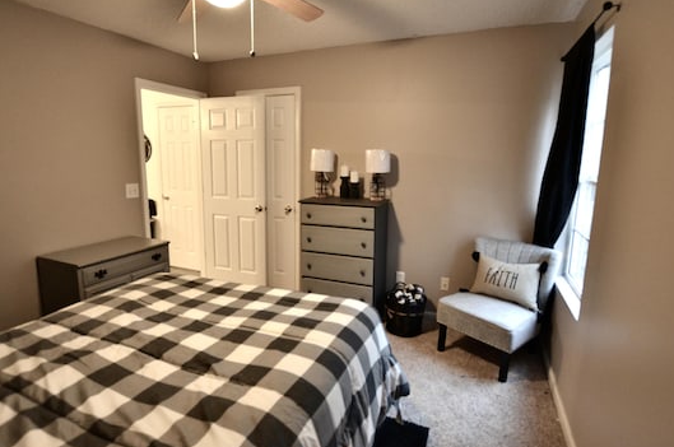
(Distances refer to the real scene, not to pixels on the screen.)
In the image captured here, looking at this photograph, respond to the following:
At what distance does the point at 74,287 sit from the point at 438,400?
250 centimetres

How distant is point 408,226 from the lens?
3280mm

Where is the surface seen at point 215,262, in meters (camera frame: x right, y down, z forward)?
(-1.36, 0.44, 3.84)

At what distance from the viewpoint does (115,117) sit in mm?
2868

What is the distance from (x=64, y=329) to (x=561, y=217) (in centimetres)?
291

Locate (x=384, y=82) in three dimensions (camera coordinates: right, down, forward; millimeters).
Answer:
(426, -1303, 3166)

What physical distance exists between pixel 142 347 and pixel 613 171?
83.3 inches

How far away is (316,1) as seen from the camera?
2.28 meters

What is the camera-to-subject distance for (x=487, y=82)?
2.89 m

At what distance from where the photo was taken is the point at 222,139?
3595 mm

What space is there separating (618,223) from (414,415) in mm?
1451

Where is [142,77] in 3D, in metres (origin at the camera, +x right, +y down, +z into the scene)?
(-1.77, -1.33, 3.04)

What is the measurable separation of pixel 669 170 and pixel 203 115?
12.0 ft

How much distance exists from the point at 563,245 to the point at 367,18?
223cm

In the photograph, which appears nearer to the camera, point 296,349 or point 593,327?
point 296,349

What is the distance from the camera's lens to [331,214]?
10.1 feet

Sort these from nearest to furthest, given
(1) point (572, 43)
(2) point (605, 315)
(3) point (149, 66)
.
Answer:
1. (2) point (605, 315)
2. (1) point (572, 43)
3. (3) point (149, 66)

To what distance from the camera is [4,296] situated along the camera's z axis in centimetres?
227

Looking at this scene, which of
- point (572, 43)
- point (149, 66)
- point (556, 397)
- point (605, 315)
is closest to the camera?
point (605, 315)

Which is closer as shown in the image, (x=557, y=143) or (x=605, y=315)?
(x=605, y=315)

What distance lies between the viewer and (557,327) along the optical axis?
238 cm

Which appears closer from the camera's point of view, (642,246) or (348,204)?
(642,246)

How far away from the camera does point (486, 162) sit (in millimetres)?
2982
